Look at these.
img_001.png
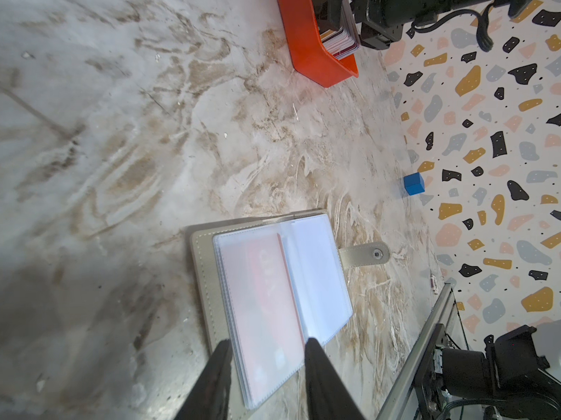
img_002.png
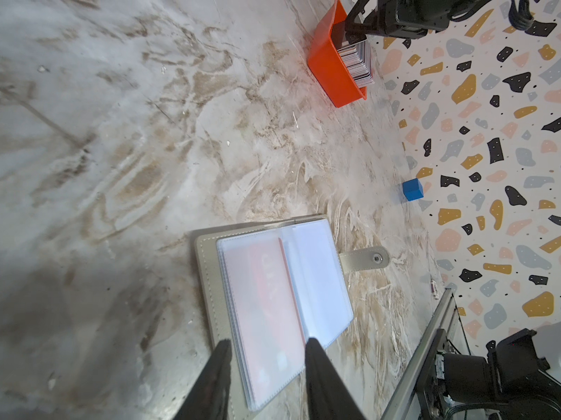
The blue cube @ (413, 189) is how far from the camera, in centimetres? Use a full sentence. The camera sees the blue cube @ (413, 189) at a depth of 51.9 centimetres.
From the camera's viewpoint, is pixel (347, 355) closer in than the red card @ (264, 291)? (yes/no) no
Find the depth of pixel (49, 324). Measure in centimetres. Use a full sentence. Pixel (49, 324) has a depth from the camera of 8.6 centimetres.
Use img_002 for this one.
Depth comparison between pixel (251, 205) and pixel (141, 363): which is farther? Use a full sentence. Of the pair pixel (251, 205) and pixel (141, 363), the one farther out is pixel (251, 205).
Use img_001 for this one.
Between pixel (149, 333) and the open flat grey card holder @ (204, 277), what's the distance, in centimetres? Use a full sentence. distance from pixel (149, 333) to the open flat grey card holder @ (204, 277) is roughly 3.6 centimetres
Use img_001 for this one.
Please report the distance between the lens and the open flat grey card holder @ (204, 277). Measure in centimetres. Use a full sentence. The depth of the open flat grey card holder @ (204, 277) is 13.2 centimetres.
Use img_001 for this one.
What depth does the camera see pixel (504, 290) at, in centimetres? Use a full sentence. The distance from the camera to pixel (504, 290) is 58.9 centimetres.
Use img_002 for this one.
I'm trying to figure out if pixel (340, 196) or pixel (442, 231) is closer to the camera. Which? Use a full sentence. Between pixel (340, 196) and pixel (442, 231), the one that comes first in depth is pixel (340, 196).
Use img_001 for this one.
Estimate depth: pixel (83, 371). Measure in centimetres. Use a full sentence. Judging by eye, pixel (83, 371) is 8.8 centimetres from the camera.
